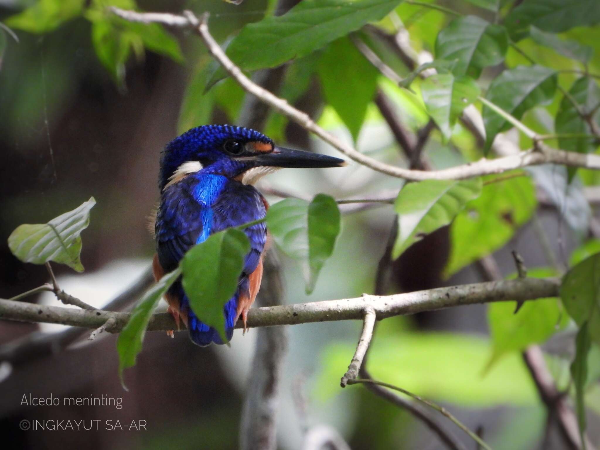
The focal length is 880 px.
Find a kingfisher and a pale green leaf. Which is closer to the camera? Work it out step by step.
Kingfisher: pixel (217, 206), depth ≈ 41.5 cm
Pale green leaf: pixel (140, 323), depth ≈ 33.6 cm
Depths: 33.6 < 41.5
Closer to the camera: pale green leaf
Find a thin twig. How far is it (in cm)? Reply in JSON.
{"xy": [360, 346], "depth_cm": 36.2}
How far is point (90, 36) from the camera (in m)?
0.473
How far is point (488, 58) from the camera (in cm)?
43.3
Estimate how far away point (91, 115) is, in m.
0.432
